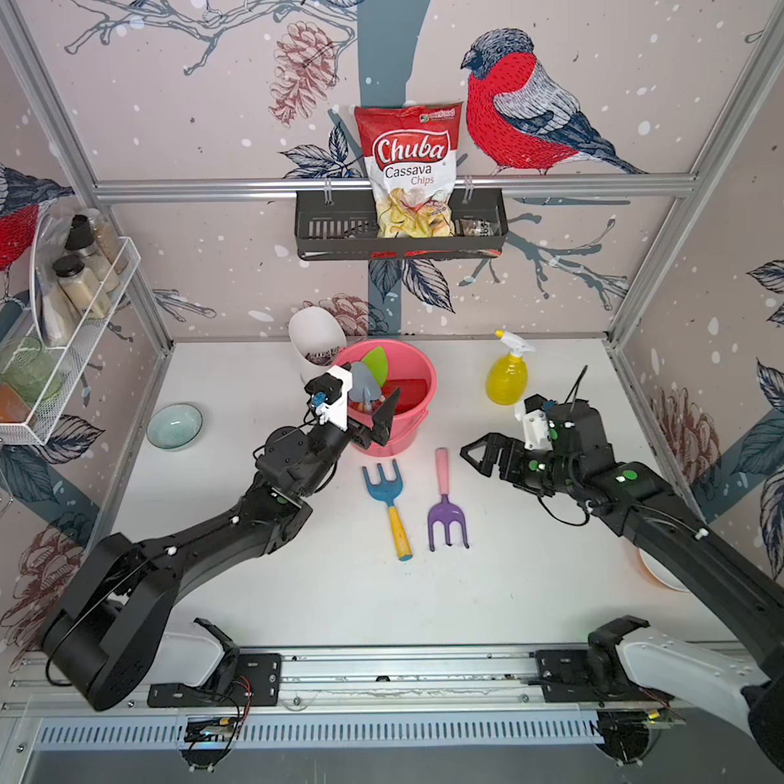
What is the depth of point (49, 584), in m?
0.84
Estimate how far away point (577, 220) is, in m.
1.06
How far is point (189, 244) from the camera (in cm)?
107.5
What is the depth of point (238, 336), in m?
1.27
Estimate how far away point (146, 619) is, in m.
0.42
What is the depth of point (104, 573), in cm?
44.6
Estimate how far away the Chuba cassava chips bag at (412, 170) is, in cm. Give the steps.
Edges: (367, 170), (457, 170)
Actual size ≈ 16.1 cm
Size in pixels = 457 - 367 = 90 px
Focal length ≈ 470 px
Distance from the camera = focal length · actual size / size in pixels = 470 · 16.1 / 90 = 84.1 cm
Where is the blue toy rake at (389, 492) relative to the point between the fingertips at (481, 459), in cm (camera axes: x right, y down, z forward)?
-15.1, 8.6, 12.7
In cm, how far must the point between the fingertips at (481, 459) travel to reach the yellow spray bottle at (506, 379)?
35.9
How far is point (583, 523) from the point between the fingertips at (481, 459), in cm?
19.6
